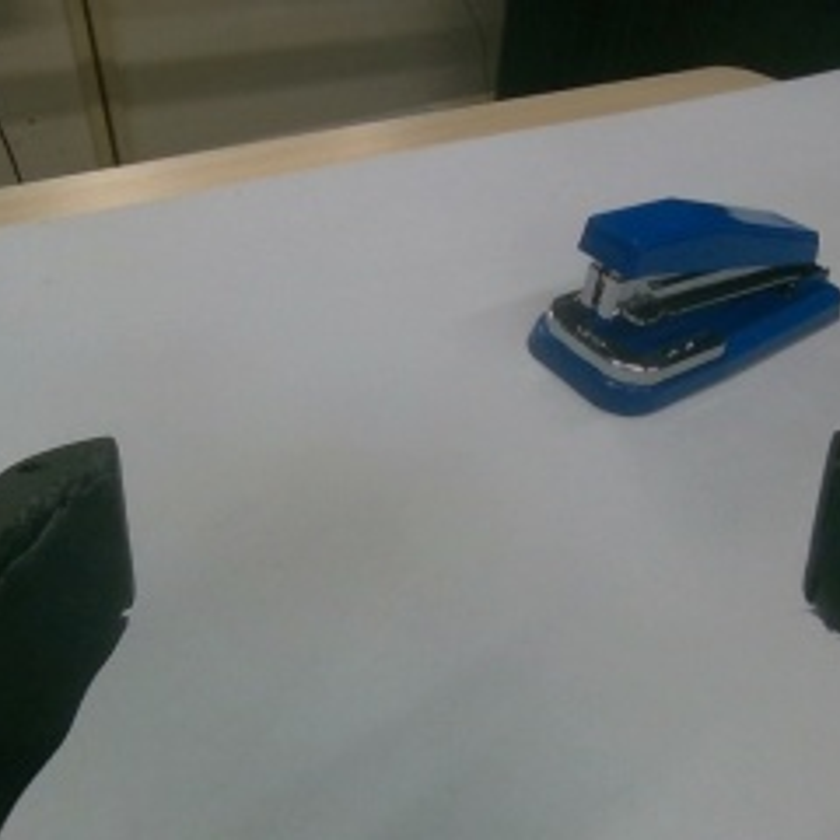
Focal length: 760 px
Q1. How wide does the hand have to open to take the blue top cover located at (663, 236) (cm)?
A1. 2.3 centimeters or so.

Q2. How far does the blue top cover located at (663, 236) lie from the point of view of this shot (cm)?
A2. 24.2 centimeters from the camera.

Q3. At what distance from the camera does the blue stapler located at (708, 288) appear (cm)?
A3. That's 27.5 centimeters.

